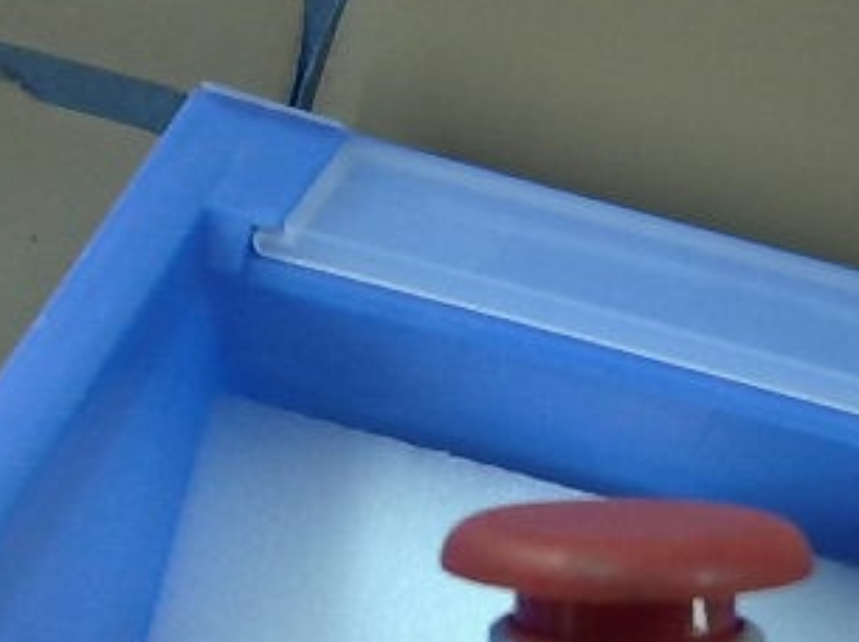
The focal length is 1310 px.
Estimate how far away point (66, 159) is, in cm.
27.5
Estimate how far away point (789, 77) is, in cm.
27.6
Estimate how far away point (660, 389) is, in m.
0.21
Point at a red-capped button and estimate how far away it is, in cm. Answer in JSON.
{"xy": [632, 573], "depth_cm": 13.6}
